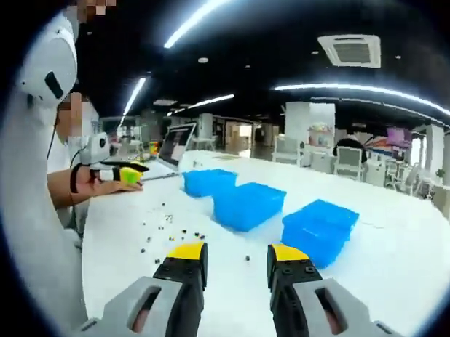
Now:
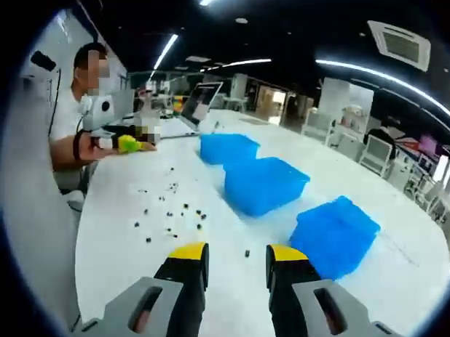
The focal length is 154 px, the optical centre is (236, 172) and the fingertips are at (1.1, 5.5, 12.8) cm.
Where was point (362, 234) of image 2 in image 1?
[342, 225]
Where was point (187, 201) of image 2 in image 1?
[184, 227]
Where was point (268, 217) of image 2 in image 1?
[257, 229]
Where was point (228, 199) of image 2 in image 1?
[219, 221]
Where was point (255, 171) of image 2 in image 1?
[238, 195]
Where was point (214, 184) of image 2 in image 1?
[205, 211]
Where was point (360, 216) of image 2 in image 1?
[338, 211]
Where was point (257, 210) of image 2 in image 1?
[246, 225]
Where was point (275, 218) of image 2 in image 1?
[264, 229]
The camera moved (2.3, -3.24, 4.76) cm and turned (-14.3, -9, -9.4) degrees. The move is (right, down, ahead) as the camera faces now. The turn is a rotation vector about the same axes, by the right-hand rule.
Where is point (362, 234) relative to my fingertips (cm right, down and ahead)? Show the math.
Same point in image 1: (342, 225)
Lens distortion: too large to triangulate
Depth ≈ 21.4 cm
Right of the camera ≈ 25.5 cm
Down from the camera ≈ 12.7 cm
From the fingertips = (right, down, depth) - fingertips = (25.5, 12.7, 21.4) - (1.1, 5.5, 12.8) = (24.4, 7.2, 8.6) cm
Between the fingers? no
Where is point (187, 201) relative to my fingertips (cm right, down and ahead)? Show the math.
Same point in image 1: (184, 227)
Lens distortion: too large to triangulate
Depth ≈ 28.2 cm
Right of the camera ≈ -9.4 cm
Down from the camera ≈ 5.5 cm
From the fingertips = (right, down, depth) - fingertips = (-9.4, 5.5, 28.2) - (1.1, 5.5, 12.8) = (-10.5, 0.0, 15.4) cm
Between the fingers? no
